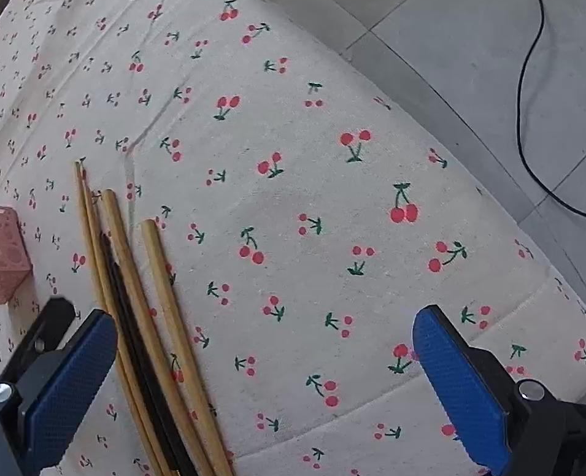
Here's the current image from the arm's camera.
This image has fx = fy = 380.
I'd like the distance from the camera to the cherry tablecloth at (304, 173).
The cherry tablecloth at (304, 173) sits about 17.7cm away.
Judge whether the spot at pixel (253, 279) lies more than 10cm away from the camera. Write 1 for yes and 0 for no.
1
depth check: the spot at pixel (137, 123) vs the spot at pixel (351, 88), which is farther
The farther one is the spot at pixel (137, 123).
